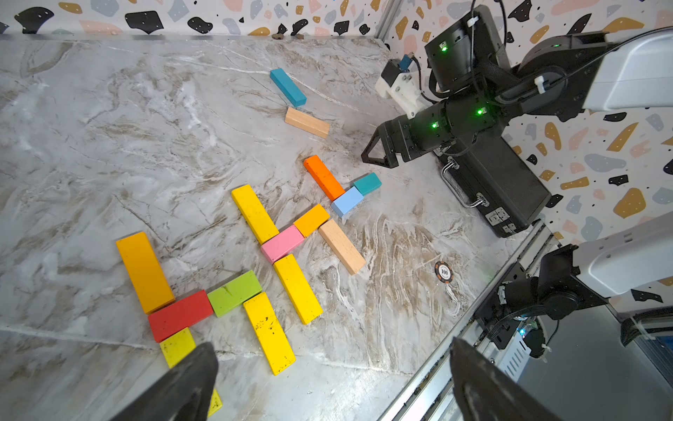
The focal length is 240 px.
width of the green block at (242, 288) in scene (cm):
3.1
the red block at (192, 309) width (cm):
3.0
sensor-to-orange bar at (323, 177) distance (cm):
42.8
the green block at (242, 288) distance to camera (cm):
30.5
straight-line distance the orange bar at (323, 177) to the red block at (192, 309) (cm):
27.0
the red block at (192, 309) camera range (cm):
27.6
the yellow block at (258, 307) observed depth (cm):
30.1
